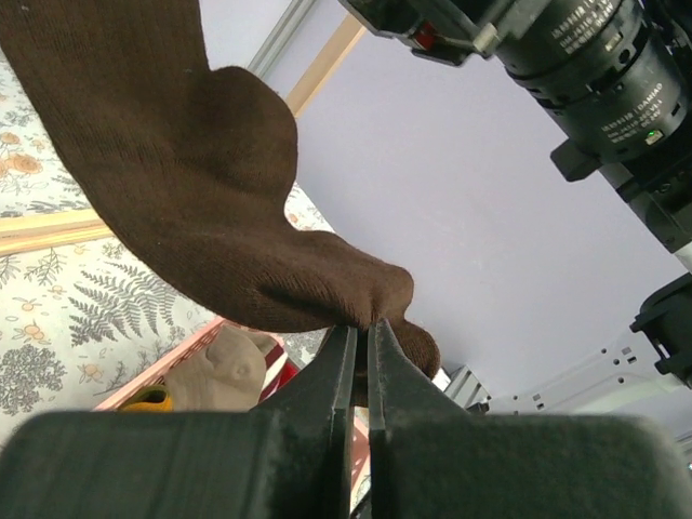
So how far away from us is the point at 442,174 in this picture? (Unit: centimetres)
84.0
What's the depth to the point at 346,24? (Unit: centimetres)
51.6
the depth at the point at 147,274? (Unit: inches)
21.4
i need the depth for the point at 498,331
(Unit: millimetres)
846
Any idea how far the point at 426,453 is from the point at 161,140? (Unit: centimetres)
16.0
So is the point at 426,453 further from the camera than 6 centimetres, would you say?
no
